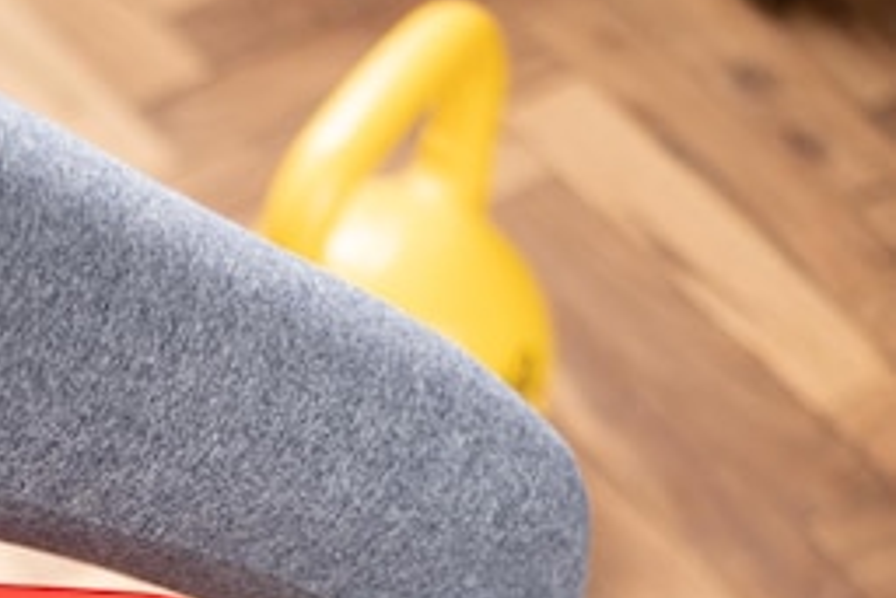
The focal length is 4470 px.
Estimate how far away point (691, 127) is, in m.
2.415
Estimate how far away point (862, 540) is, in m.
2.190
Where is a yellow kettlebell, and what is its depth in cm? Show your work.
Position in the image: (425, 194)
Edges: (376, 47), (533, 403)
Apparent size = √((533 - 376)² + (403 - 47)²) = 389 px
Actual size ≈ 18.1 cm
Distance = focal length · actual size / apparent size = 4470 · 18.1 / 389 = 208.0 cm
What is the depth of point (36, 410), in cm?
143.9
